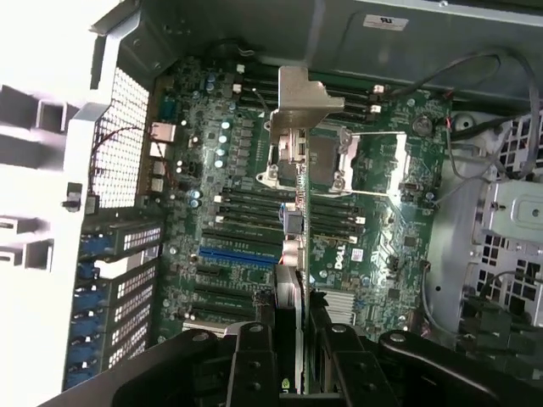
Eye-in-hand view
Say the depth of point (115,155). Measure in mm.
275 millimetres

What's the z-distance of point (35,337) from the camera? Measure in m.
0.387 metres

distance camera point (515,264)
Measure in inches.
12.5 inches

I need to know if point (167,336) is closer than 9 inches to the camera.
No

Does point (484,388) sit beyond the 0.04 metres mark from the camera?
Yes

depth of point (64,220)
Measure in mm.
215 millimetres

